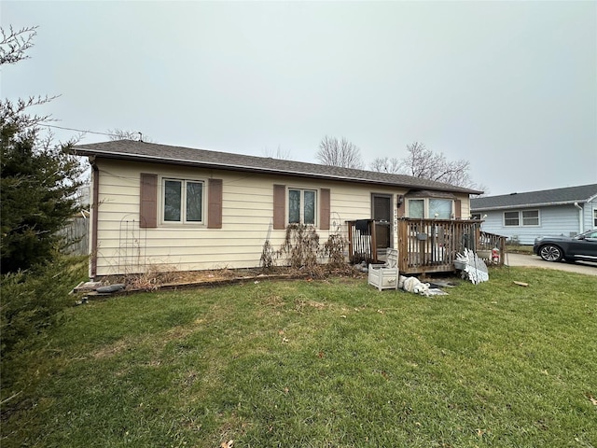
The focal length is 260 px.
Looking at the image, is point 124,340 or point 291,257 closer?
point 124,340

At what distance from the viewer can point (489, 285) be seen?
570cm

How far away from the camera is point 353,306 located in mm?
4180

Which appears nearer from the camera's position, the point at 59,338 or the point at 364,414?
the point at 364,414

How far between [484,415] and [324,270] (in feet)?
15.8

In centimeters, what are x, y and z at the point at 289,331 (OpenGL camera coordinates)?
(-11, -136, -324)

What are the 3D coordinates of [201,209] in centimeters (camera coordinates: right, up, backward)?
(-246, 37, -648)

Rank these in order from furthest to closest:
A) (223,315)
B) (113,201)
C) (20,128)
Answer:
(113,201) → (223,315) → (20,128)

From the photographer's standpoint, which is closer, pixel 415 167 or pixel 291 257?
pixel 291 257

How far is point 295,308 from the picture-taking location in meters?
4.05

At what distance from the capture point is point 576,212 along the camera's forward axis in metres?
13.7

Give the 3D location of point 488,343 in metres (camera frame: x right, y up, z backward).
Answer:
(2.24, -1.40, -3.02)

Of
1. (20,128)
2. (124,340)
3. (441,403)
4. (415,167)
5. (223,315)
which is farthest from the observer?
(415,167)

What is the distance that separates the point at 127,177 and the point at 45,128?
4371 mm

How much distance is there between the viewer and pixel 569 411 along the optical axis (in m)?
1.96

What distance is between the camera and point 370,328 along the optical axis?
334 centimetres

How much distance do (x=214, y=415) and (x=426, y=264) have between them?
5.70m

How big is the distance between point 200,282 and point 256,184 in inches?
117

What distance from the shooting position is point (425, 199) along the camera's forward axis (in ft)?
30.1

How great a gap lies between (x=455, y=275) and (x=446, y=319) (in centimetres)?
362

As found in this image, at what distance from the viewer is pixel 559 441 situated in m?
1.69

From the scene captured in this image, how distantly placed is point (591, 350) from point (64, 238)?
5524 mm

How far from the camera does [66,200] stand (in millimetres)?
2014
